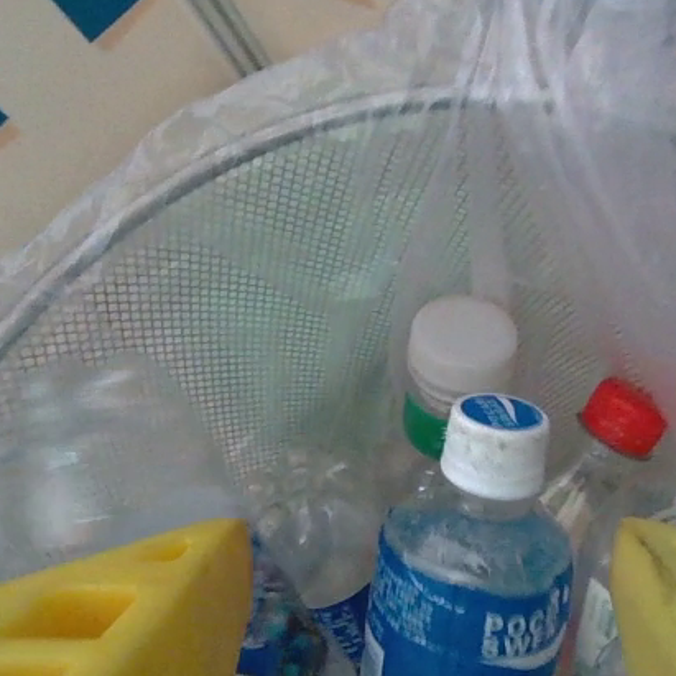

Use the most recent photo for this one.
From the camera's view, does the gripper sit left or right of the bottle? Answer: left
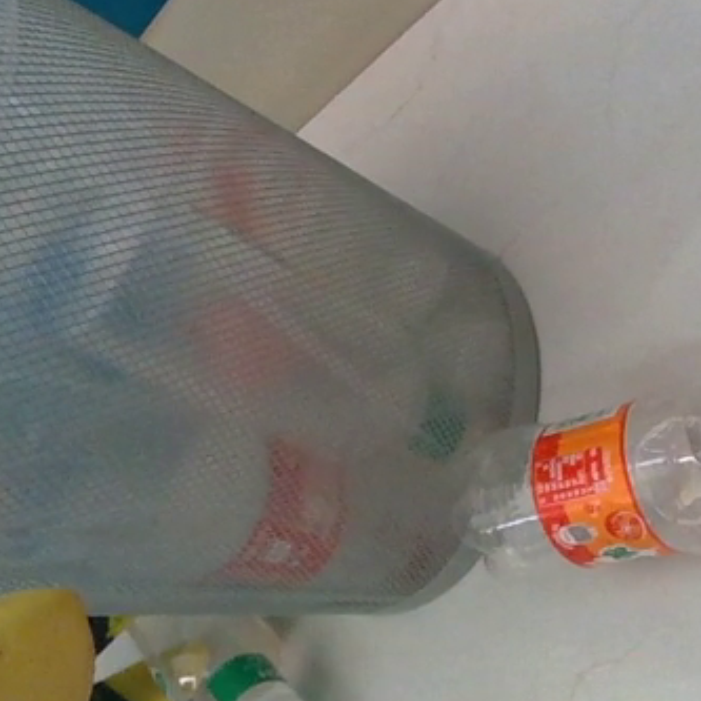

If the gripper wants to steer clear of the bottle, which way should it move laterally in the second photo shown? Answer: left
